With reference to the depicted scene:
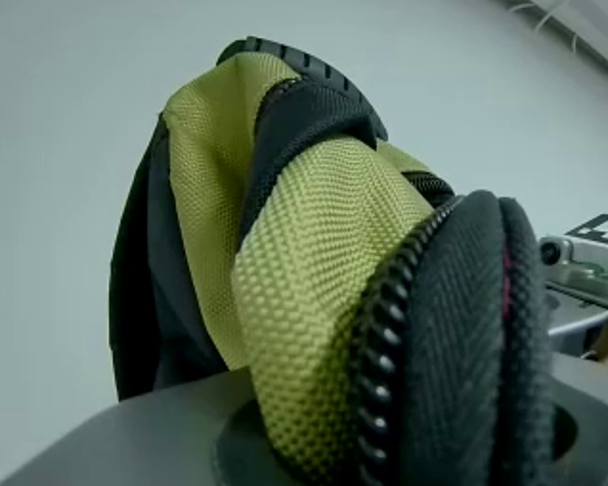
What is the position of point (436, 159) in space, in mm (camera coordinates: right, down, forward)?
(291, -188, 584)

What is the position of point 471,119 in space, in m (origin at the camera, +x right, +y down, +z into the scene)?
(0.413, -0.320, 0.610)

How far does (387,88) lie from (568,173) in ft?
2.288

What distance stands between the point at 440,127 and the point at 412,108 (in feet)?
0.282

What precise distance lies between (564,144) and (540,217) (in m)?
0.352

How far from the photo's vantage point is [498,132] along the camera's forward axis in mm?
622

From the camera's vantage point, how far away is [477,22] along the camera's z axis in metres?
0.655

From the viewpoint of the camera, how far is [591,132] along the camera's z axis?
2.299 feet

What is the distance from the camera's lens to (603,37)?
2.104 feet

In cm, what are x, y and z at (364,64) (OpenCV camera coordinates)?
(11.2, -40.7, 58.1)

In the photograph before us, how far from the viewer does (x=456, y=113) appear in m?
0.604

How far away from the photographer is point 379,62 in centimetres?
58.7

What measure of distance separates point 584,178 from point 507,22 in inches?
26.63

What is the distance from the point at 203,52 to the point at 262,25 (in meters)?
0.142

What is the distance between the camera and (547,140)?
65.4cm

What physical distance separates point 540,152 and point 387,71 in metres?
0.547

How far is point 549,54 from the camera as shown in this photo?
70.5cm

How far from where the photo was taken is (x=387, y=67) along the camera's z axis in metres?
0.588
